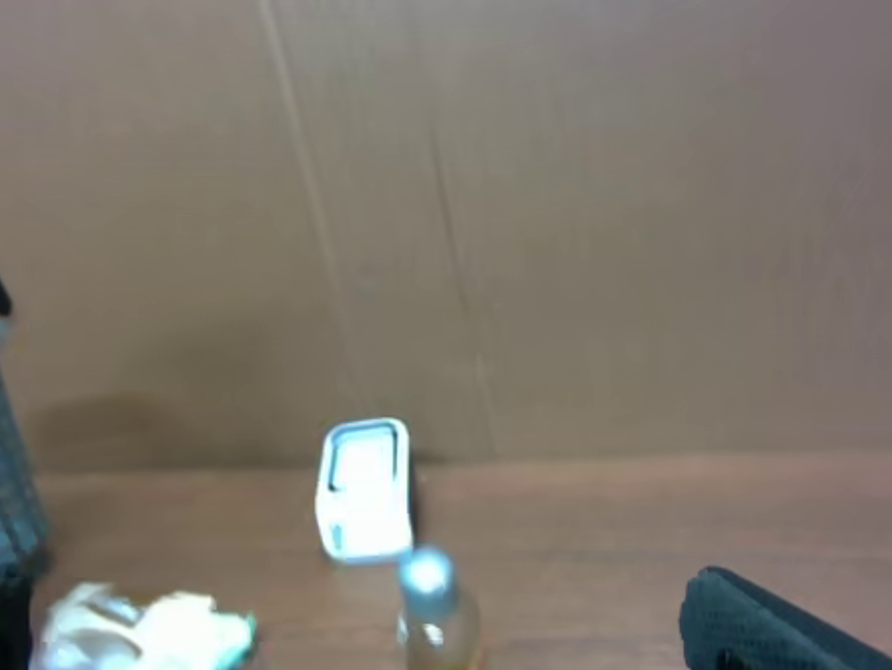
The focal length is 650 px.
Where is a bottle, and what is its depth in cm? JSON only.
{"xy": [439, 624], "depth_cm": 34.5}
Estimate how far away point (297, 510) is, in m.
0.742
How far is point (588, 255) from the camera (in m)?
0.625
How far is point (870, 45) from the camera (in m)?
0.493
